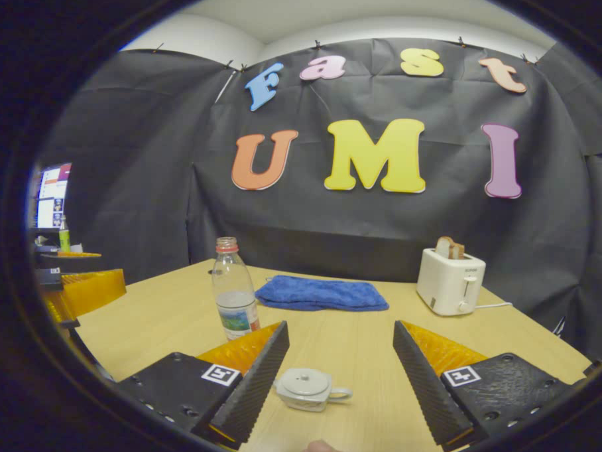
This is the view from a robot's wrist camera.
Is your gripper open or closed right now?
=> It is open.
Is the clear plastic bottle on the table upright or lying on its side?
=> It is upright.
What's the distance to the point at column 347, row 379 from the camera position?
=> approx. 9.5 in
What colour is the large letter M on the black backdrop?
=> The letter M is yellow.
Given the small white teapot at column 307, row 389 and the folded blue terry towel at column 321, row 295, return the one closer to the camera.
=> the small white teapot
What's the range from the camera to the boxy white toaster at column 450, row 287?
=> approx. 15.3 in
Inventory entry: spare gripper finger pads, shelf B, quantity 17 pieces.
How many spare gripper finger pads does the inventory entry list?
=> 17 pieces
